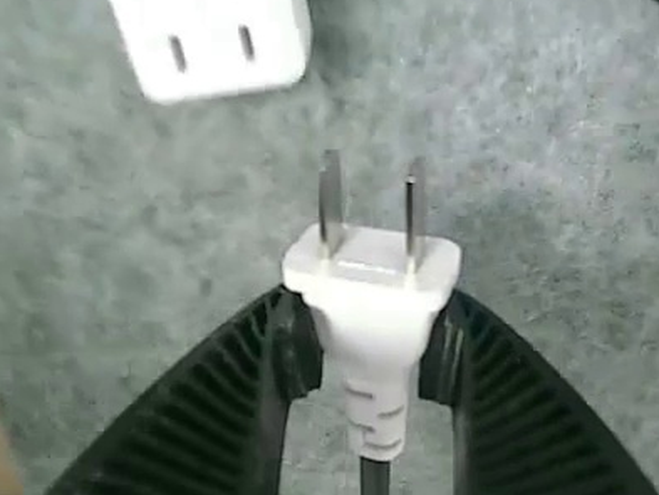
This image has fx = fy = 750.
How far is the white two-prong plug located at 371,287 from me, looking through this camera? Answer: That's 11.8cm.
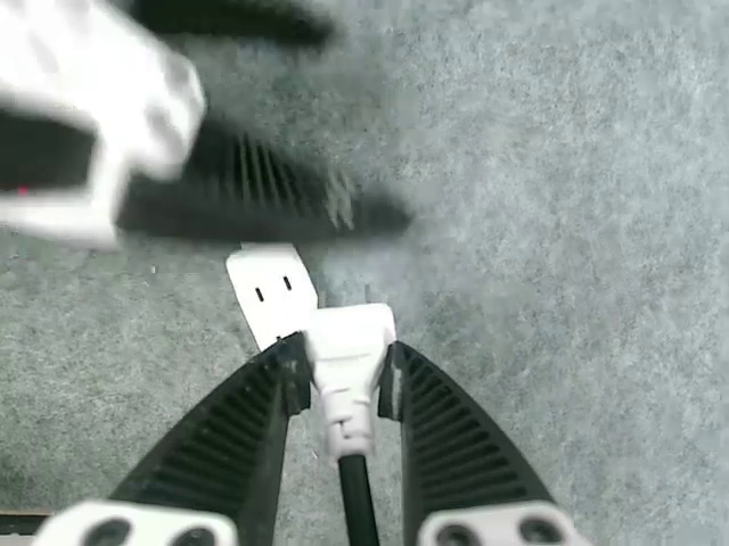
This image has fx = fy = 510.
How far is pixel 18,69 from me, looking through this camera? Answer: That's 7.2cm.
